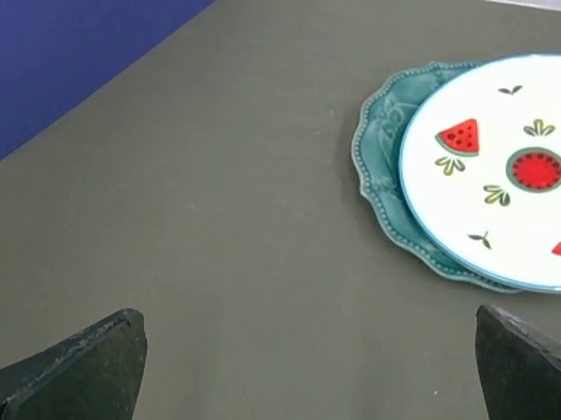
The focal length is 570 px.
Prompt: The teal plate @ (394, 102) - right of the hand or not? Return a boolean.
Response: True

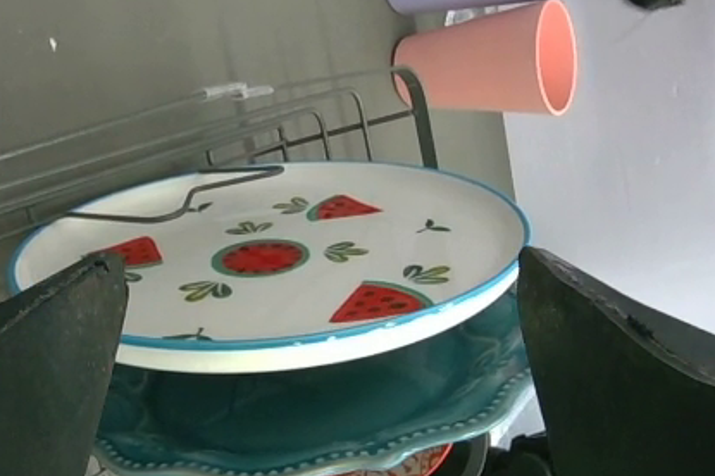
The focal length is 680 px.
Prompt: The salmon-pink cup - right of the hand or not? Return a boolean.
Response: True

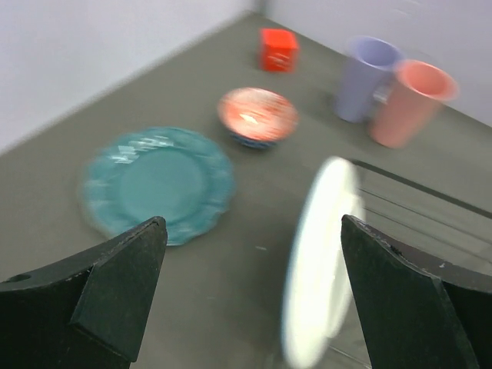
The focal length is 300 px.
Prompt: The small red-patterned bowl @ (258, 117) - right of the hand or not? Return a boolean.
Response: True

